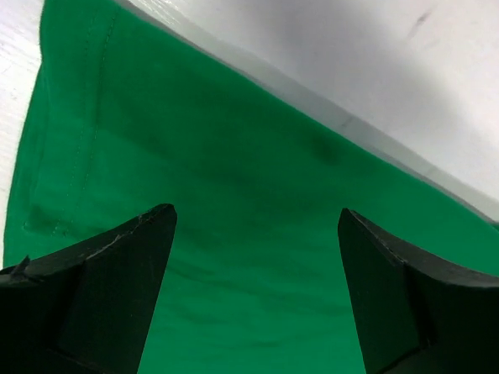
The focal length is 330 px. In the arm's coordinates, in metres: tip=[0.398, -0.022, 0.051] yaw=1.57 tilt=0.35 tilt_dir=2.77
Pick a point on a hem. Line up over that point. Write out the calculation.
Hem: at (76, 139)
Where the gripper would land: (250, 174)
Error right in the picture ≈ -0.083 m
Error up in the picture ≈ 0.024 m
Picture right, in the arm's axes = (cos(yaw), sin(yaw)) = (cos(1.57), sin(1.57)) = (0.001, 1.000)
Picture up, in the arm's axes = (-sin(yaw), cos(yaw)) = (-1.000, 0.001)
Move = error right * picture right + error up * picture up = -0.083 * (0.001, 1.000) + 0.024 * (-1.000, 0.001) = (-0.024, -0.083) m
New position = tip + move = (0.398, -0.022) + (-0.024, -0.083) = (0.374, -0.105) m
Distance to move = sqrt((-0.024)^2 + (-0.083)^2) = 0.086 m
Lined up to begin with (within 0.02 m)? 0.086 >= 0.02, so no
